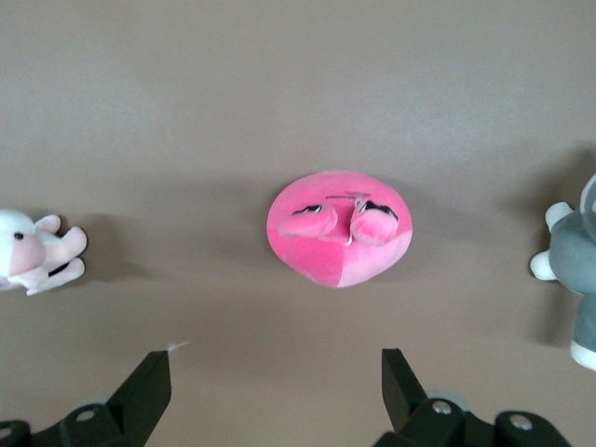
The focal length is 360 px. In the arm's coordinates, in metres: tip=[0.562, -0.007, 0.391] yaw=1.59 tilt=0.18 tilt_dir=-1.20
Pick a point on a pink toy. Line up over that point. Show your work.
Pink toy: at (338, 223)
Where the gripper would land: (325, 240)
Error right in the image ≈ 0.014 m
Error up in the image ≈ 0.019 m
Image right, in the arm's axes = (cos(yaw), sin(yaw)) = (cos(1.59), sin(1.59)) = (-0.019, 1.000)
Image up, in the arm's axes = (-sin(yaw), cos(yaw)) = (-1.000, -0.019)
Move = error right × image right + error up × image up = 0.014 × (-0.019, 1.000) + 0.019 × (-1.000, -0.019) = (-0.019, 0.014) m
New position = tip + move = (0.562, -0.007) + (-0.019, 0.014) = (0.543, 0.007) m
Length of the move = √((-0.019)² + 0.014²) = 0.024 m
Lined up to begin with (within 0.02 m)? 0.024 ≥ 0.02, so no
